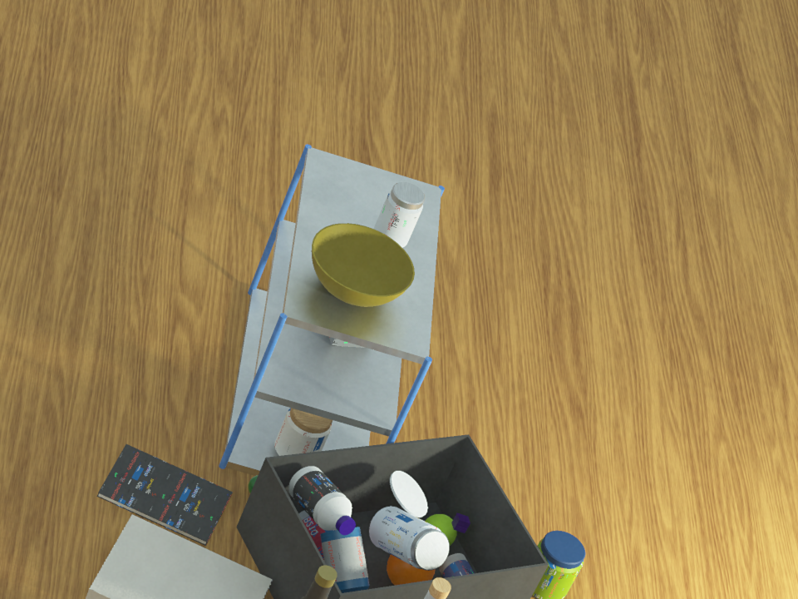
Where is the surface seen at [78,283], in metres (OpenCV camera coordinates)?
(-0.580, -0.029, 4.531)

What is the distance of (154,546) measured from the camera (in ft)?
13.33

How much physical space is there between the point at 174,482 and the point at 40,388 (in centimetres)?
29.3

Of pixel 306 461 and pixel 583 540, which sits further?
pixel 583 540

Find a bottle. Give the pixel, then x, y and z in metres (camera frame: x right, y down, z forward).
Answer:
(322,500), at (-0.125, 0.325, 4.055)

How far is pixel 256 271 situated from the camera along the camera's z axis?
15.205ft

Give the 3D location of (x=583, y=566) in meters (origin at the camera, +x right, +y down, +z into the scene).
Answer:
(0.325, 0.470, 4.414)

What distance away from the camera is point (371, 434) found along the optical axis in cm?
448.9

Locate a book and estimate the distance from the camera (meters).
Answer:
(165,494), 4.190 meters

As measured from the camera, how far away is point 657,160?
5.46 metres

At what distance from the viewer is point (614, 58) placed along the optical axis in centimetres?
572.2

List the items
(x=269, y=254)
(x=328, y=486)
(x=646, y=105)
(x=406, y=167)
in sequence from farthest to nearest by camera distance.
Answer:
(x=646, y=105), (x=406, y=167), (x=269, y=254), (x=328, y=486)

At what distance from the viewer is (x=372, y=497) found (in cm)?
430.9

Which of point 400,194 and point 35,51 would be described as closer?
point 400,194

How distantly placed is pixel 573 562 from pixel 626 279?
3.232ft

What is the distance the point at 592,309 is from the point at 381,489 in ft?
2.81

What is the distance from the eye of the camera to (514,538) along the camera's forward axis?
4206mm

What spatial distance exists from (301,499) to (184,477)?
251mm

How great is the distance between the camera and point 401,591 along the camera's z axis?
3992 millimetres
